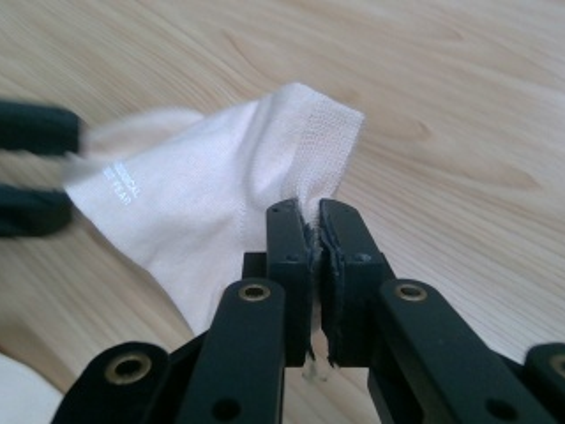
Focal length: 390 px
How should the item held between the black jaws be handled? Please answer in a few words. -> Grip firmly, avoid overstretching the fabric.
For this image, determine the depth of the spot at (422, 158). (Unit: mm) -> Around 177 mm.
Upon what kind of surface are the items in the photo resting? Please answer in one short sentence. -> The items are resting on a light surface with a wood-grain pattern.
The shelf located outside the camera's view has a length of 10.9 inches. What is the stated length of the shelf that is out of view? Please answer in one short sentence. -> The stated length of the shelf is 10.9 inches.
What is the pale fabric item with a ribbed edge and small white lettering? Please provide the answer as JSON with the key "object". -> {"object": "sock"}
